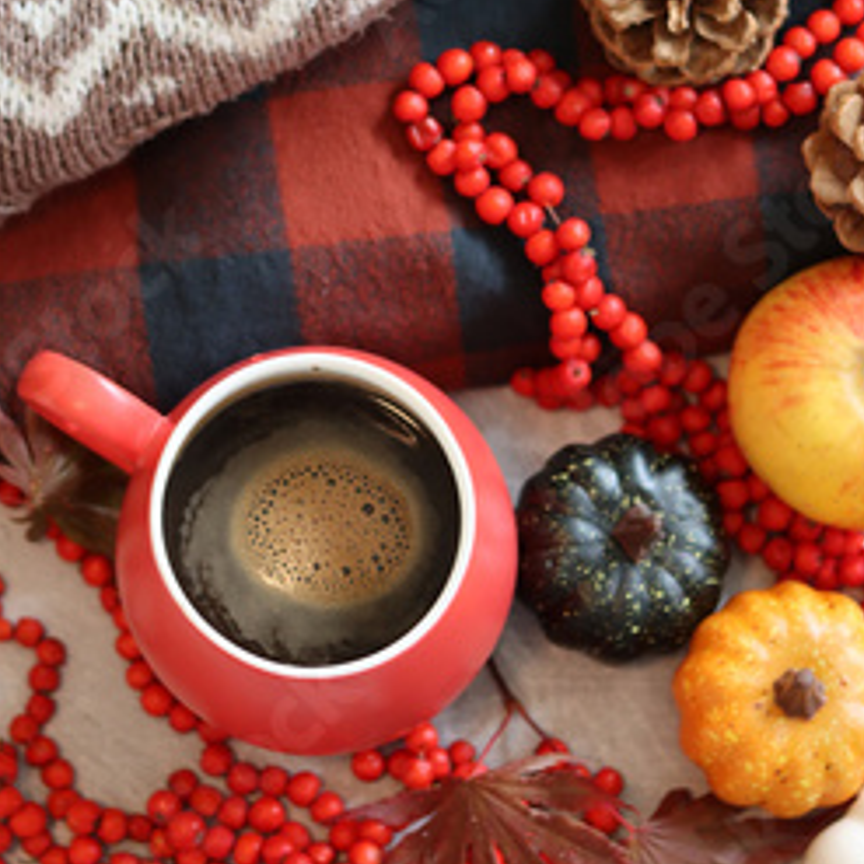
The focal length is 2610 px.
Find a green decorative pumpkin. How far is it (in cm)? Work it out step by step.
Location: (620, 547)
Edges: (596, 445), (645, 652)
Span in pixels = sqrt((645 - 596)**2 + (652 - 445)**2) = 213 px
True span ~ 5.3 cm
Depth = focal length * true span / span in pixels = 2610 * 5.3 / 213 = 64.9 cm
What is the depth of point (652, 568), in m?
0.656
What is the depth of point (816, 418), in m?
0.642
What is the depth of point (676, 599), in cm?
65.6
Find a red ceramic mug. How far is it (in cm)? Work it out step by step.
Location: (302, 540)
Edges: (29, 362), (484, 662)
Span in pixels = sqrt((484 - 29)**2 + (662 - 362)**2) = 545 px
True span ~ 13.3 cm
Depth = focal length * true span / span in pixels = 2610 * 13.3 / 545 = 63.7 cm
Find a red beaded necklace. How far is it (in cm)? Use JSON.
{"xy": [187, 827], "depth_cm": 66.4}
